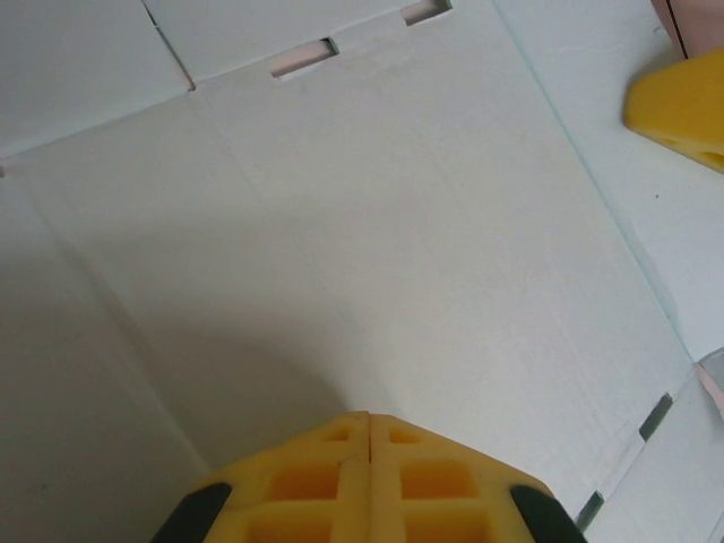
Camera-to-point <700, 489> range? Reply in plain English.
I'd say 15.6 cm.
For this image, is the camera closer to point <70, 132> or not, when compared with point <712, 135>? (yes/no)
Yes
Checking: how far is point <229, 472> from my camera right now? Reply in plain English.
6.8 cm or so.
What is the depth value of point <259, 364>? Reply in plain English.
Somewhere near 9.1 cm.
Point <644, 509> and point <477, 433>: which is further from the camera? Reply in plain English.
It's point <644, 509>.
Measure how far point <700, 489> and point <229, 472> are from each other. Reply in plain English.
~17.1 cm
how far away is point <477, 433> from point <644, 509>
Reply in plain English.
They're about 7.3 cm apart.
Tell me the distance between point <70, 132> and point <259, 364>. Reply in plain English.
5.6 cm or so.
